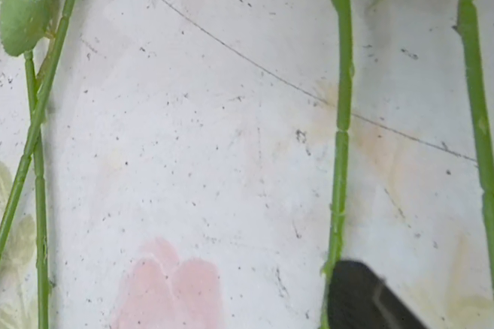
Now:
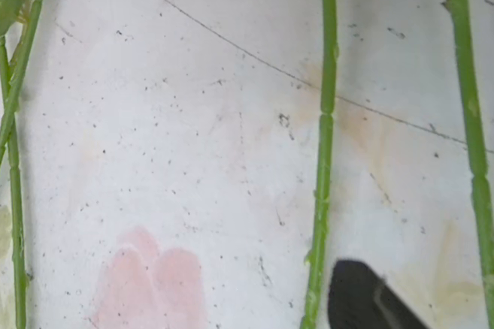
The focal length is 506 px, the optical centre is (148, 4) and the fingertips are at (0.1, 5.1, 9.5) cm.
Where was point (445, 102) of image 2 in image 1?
[456, 121]
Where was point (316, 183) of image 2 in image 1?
[332, 197]
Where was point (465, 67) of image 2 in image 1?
[475, 88]
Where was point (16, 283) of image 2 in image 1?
[38, 290]
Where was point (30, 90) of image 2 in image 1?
[55, 103]
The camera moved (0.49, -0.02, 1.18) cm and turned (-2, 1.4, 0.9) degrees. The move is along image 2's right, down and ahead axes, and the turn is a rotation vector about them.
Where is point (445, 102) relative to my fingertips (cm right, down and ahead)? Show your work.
In image 1: (456, 121)
Lens distortion: small
Without the rotation = (456, 121) rotated by (2, -1.4, -0.9) degrees = (439, 96)
Shift in x = 439 - 445 = -6 px, too small to triangulate
Depth by eye ~ 17.3 cm
Right of the camera ~ 10.2 cm
Down from the camera ~ 3.1 cm
Offset = (right, down, depth) - fingertips = (10.2, 3.1, 17.3) - (0.1, 5.1, 9.5) = (10.1, -2.0, 7.8) cm
Is that point where the fingertips would close? no
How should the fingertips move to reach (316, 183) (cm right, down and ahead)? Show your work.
In image 1: (332, 197)
Lens distortion: small, but non-square pixels can throw off triangulation
Depth by eye ~ 17.7 cm
Right of the camera ~ 5.9 cm
Down from the camera ~ 5.9 cm
Offset = (right, down, depth) - fingertips = (5.9, 5.9, 17.7) - (0.1, 5.1, 9.5) = (5.8, 0.8, 8.2) cm
Is that point where the fingertips would close? no
